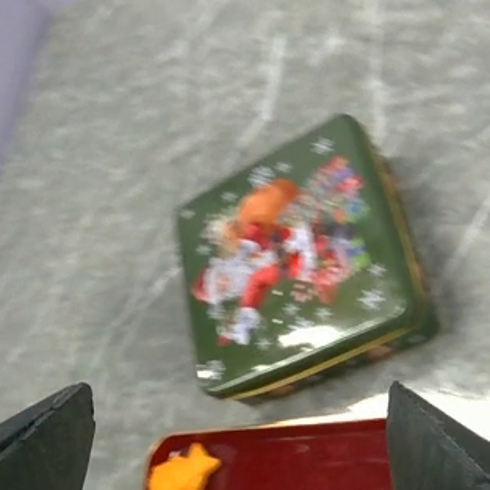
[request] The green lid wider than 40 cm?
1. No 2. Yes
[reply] 1. No
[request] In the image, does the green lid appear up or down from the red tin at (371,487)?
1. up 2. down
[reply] 1. up
